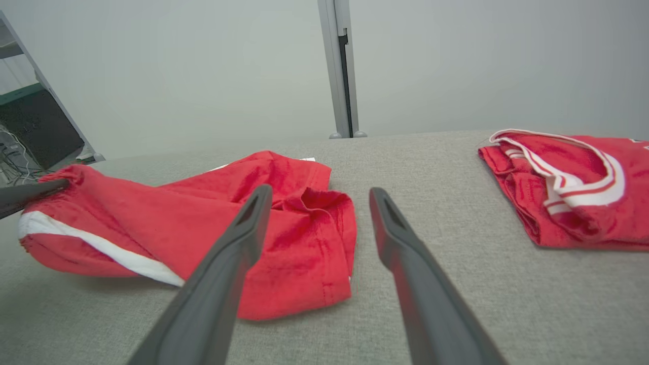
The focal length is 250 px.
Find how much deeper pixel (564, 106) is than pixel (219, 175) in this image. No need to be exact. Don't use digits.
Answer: twenty-nine centimetres
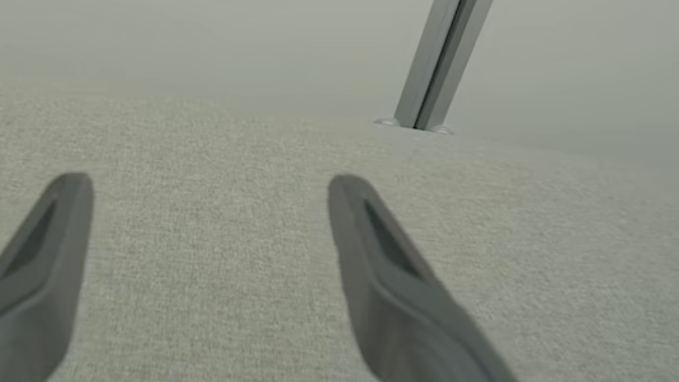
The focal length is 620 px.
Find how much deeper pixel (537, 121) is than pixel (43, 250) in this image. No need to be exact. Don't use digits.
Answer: seventy-six centimetres
